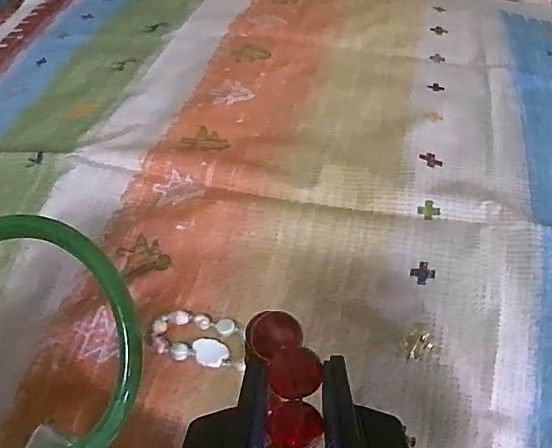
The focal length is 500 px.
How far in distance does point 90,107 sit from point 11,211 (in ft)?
0.46

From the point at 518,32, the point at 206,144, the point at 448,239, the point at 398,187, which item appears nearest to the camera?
the point at 448,239

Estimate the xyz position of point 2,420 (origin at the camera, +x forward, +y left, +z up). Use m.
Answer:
(0.260, 0.171, -0.118)

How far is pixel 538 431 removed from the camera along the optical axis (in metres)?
0.24

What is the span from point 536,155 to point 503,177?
1.96 inches

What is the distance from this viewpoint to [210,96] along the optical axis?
1.528 ft

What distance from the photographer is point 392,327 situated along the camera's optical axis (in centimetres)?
29.7

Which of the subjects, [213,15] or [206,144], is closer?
[206,144]

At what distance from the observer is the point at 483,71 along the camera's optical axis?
472 mm

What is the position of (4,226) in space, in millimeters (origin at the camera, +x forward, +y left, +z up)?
(131, 79, 0)

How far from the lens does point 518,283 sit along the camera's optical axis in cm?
30.4

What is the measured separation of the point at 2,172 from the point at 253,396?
417mm

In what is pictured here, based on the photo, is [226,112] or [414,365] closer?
[414,365]

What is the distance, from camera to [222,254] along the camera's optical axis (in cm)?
34.5

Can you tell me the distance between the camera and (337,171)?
38.6 centimetres

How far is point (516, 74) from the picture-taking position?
47.0 centimetres

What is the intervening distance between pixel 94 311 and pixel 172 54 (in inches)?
12.67
